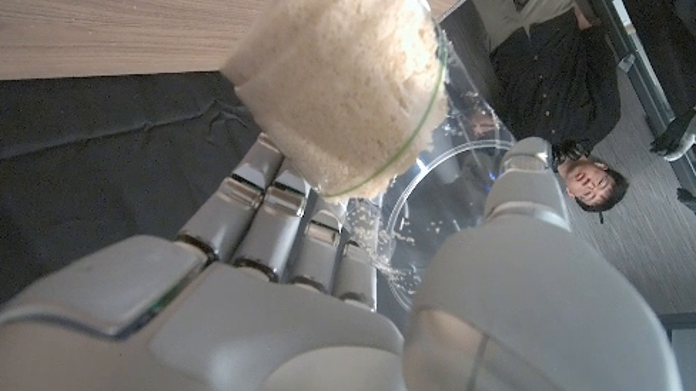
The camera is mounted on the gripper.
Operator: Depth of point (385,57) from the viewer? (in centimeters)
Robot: Depth: 8.7 cm.
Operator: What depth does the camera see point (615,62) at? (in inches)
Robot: 53.1 in or so.
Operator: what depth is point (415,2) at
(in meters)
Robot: About 0.089 m from the camera.
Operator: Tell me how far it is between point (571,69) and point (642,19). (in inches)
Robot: roughly 10.5 in
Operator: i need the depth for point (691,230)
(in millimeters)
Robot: 1541 mm from the camera.
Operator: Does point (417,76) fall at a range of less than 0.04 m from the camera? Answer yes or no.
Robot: No.
